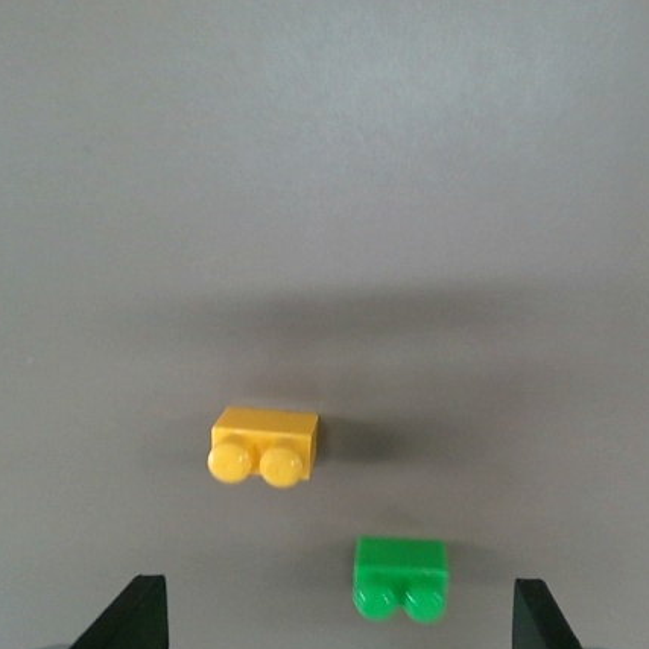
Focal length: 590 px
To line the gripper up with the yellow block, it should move 0.057 m to the left and 0.000 m up.
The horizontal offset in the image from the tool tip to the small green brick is 0.023 m to the right.
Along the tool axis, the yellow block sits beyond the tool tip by 0.197 m.
